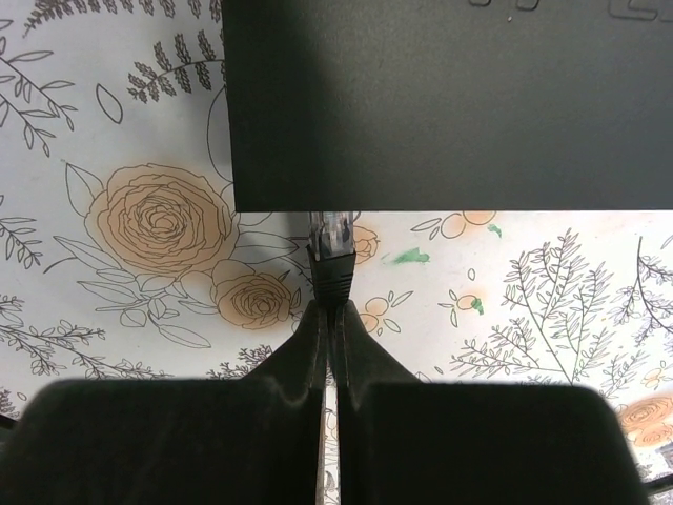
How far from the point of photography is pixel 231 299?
0.469ft

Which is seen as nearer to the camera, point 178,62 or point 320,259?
point 178,62

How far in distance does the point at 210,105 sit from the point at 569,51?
82 mm

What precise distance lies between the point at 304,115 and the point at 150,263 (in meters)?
0.074

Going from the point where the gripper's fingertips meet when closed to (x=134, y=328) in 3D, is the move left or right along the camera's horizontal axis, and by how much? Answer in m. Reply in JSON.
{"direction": "left", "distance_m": 0.070}

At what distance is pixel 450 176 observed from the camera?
0.098 metres

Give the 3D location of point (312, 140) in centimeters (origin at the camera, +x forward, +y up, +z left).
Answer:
(8.9, 2.5, 0.5)

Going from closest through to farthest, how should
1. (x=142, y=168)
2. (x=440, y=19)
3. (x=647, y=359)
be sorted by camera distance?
1. (x=440, y=19)
2. (x=142, y=168)
3. (x=647, y=359)

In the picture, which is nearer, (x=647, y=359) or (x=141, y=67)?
(x=141, y=67)

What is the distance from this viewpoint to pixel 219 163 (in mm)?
112

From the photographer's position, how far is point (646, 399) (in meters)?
0.238

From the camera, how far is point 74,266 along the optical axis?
0.411ft

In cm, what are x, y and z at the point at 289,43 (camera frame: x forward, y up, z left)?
(7.8, 4.1, 0.9)

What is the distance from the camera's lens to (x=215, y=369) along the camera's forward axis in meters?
0.164

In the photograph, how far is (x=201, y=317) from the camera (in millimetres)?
146

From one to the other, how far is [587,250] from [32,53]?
0.179m

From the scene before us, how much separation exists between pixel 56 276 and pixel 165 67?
7.5 cm

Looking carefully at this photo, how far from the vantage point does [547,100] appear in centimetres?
9.0

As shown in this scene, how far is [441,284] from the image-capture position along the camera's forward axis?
0.154 metres

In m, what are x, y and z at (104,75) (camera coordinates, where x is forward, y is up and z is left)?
(0.095, 0.042, 0.054)

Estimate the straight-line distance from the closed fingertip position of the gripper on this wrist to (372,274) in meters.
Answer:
0.020

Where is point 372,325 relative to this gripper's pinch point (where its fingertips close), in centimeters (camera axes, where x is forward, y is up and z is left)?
(1.3, -0.8, -1.5)

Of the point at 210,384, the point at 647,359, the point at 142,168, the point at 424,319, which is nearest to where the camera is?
the point at 210,384

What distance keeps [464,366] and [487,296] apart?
0.146ft

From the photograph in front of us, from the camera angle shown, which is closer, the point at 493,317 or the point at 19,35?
the point at 19,35

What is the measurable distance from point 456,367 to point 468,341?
18 millimetres

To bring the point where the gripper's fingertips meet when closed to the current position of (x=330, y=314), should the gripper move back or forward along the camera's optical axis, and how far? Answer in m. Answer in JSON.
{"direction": "back", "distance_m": 0.019}
